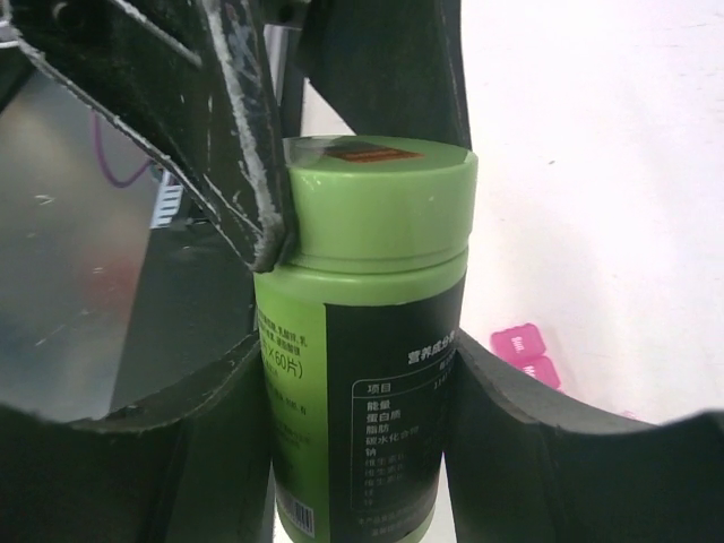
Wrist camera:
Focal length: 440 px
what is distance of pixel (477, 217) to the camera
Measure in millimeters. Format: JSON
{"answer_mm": 439}
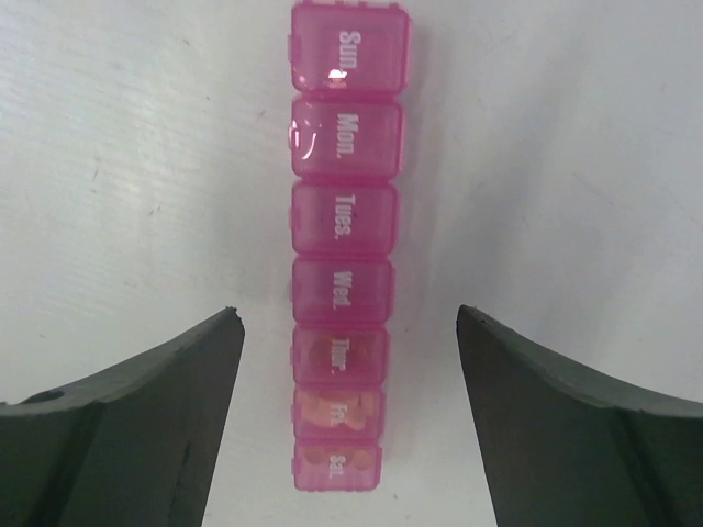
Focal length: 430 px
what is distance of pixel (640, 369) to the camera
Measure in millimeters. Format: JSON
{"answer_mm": 208}
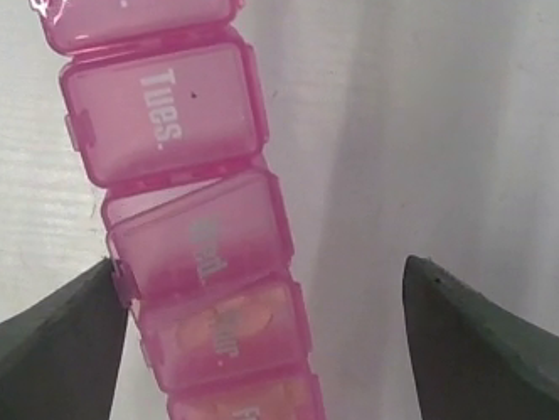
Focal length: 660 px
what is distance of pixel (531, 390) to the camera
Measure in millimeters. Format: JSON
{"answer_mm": 80}
